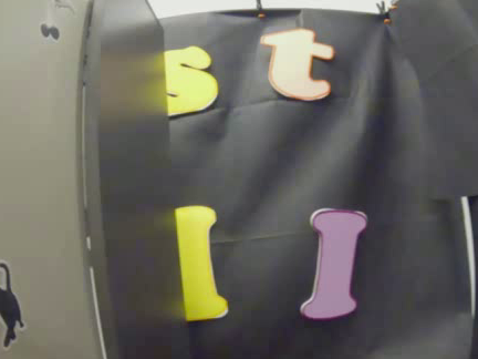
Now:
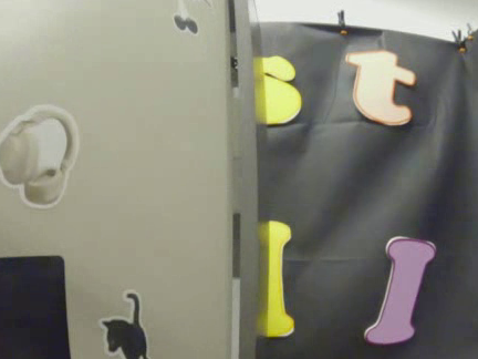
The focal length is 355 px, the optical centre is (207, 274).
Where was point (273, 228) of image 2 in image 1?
[193, 212]
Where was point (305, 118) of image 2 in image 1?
[223, 102]
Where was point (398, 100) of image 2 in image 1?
[316, 75]
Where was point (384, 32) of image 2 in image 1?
[302, 11]
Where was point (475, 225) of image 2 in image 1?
[408, 192]
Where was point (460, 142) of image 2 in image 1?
[387, 110]
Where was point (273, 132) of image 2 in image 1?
[189, 119]
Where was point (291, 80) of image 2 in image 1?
[207, 67]
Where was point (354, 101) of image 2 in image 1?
[270, 81]
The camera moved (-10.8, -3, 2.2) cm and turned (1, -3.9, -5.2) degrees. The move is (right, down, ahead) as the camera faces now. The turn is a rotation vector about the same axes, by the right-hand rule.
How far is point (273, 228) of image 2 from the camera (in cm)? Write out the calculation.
Match in image 1: (193, 212)
Lens distortion: too large to triangulate
Depth ≈ 82.5 cm
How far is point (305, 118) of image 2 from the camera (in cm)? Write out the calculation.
Match in image 1: (223, 102)
Lens distortion: too large to triangulate
Depth ≈ 78.7 cm
